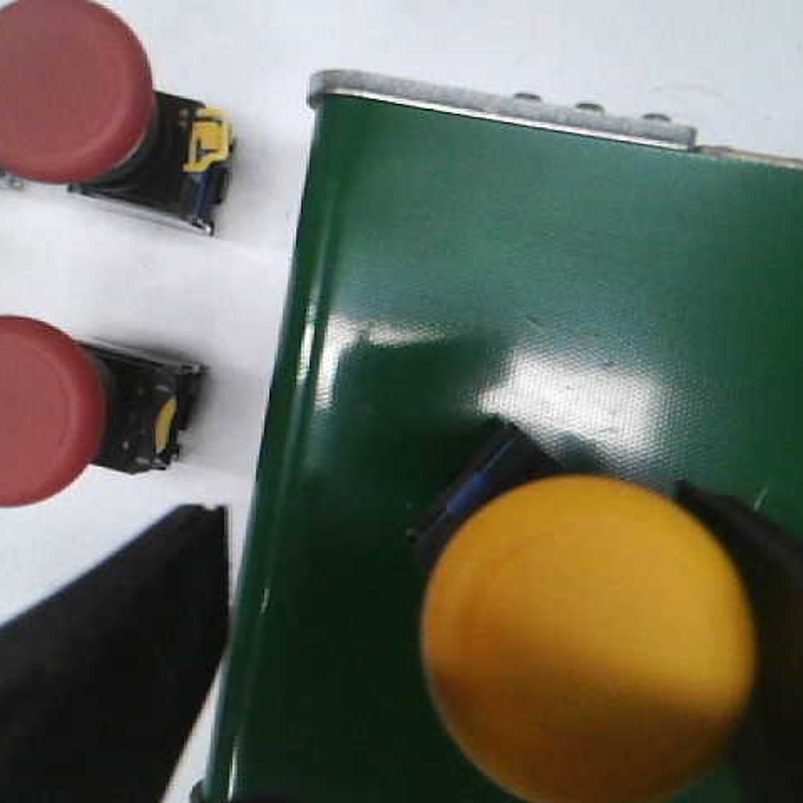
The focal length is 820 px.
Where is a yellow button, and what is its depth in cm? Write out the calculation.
Location: (589, 631)
Edge pixels: (422, 639), (753, 639)
Size in the image = 753 - 422 = 331 px
Real size ~ 4.0 cm
Depth = focal length * real size / size in the image = 820 * 4.0 / 331 = 9.9 cm
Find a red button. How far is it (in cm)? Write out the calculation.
Location: (9, 409)
Edge pixels: (9, 317), (9, 504)
Size in the image = 504 - 317 = 187 px
Real size ~ 3.7 cm
Depth = focal length * real size / size in the image = 820 * 3.7 / 187 = 16.2 cm
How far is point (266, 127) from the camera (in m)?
0.239
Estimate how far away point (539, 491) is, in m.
0.109
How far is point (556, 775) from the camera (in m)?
0.098
